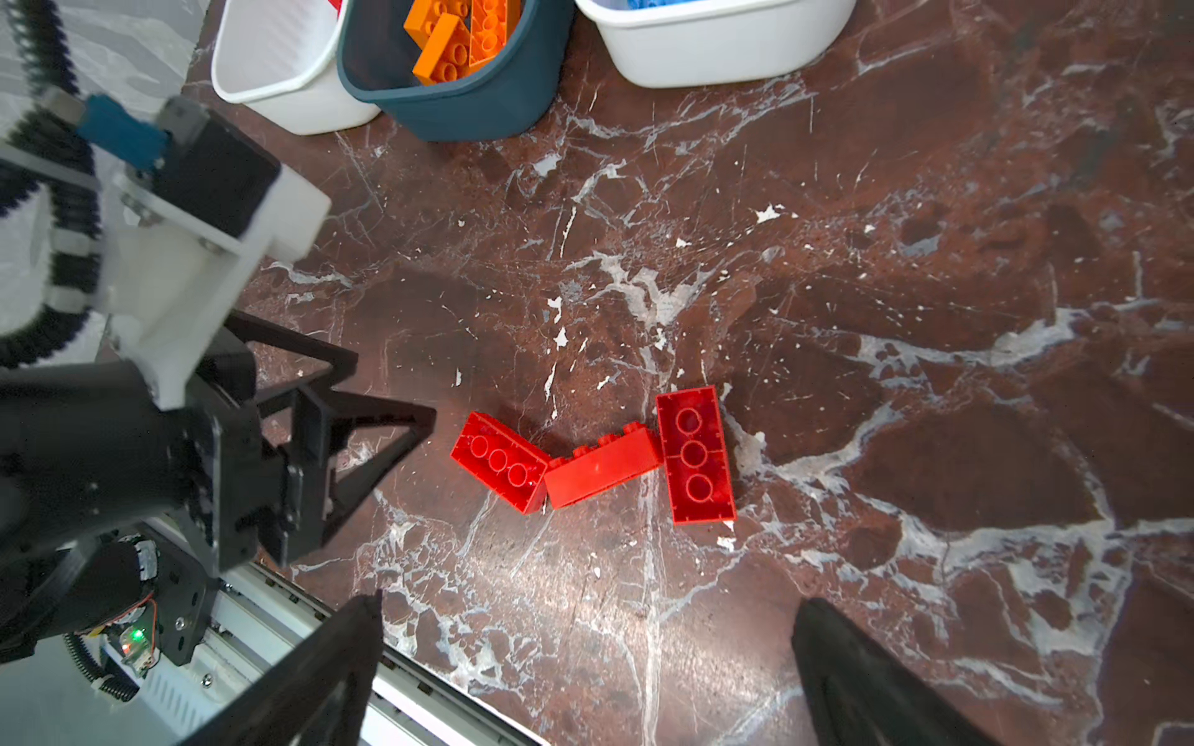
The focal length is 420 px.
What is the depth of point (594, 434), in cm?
26.2
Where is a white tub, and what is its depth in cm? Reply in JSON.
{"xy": [698, 42], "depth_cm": 23.1}
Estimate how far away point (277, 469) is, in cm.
16.1
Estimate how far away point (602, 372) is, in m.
0.267
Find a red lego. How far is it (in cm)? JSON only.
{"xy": [690, 413], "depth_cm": 22.4}
